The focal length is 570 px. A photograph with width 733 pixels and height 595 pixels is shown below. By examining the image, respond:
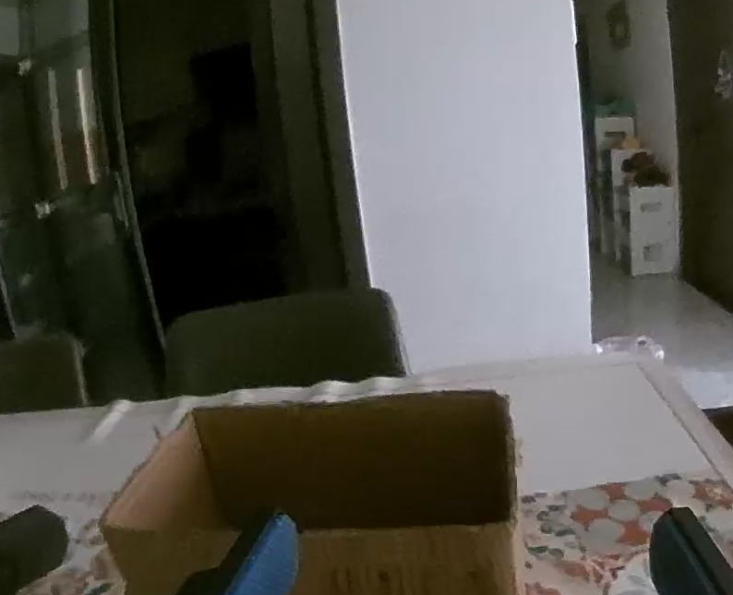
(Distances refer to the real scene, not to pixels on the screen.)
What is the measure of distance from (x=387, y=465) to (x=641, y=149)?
3846 mm

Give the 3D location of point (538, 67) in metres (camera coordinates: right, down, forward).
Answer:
(0.417, -0.603, 1.338)

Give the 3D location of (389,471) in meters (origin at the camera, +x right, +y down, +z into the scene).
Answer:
(0.014, 0.123, 0.390)

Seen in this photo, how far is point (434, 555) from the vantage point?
0.235 meters

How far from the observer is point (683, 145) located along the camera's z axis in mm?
3031

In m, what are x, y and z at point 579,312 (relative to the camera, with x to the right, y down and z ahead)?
(0.590, 0.036, 1.509)

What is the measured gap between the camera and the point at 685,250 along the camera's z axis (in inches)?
125.44

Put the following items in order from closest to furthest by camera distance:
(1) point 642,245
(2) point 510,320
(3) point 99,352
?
(2) point 510,320 → (3) point 99,352 → (1) point 642,245

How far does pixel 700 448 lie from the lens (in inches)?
18.73

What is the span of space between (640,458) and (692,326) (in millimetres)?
2519

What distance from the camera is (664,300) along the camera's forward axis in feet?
9.843

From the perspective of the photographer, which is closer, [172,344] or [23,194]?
[172,344]

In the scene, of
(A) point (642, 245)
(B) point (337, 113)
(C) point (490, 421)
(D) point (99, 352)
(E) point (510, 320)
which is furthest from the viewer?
(A) point (642, 245)

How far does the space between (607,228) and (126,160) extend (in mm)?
3221

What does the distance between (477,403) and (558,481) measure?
0.187m

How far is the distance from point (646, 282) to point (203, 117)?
2.858 m

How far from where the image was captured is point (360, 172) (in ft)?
4.810

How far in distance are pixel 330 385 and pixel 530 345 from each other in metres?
0.930

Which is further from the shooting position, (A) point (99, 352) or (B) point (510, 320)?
(A) point (99, 352)

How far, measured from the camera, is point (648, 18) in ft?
10.336

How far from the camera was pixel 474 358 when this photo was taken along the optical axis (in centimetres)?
157.9

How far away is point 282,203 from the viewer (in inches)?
67.81

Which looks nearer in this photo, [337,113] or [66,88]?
[337,113]
